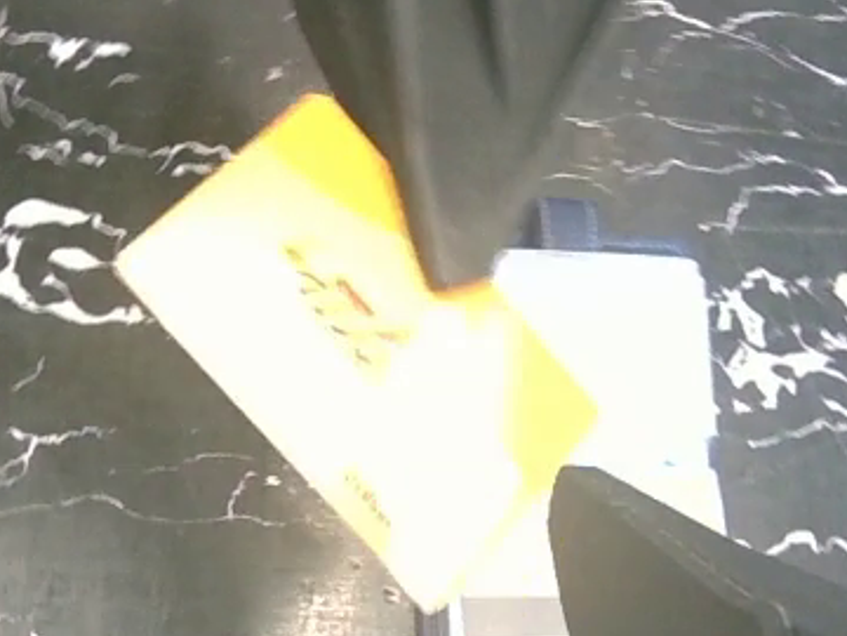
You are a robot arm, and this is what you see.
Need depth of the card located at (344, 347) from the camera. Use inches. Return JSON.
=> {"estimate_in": 7.4}
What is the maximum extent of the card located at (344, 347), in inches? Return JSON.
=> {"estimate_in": 3.4}
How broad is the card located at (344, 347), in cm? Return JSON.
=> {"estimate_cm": 4.3}
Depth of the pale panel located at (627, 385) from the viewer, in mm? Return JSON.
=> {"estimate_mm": 333}
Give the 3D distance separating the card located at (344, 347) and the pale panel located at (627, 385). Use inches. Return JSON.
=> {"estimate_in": 7.0}
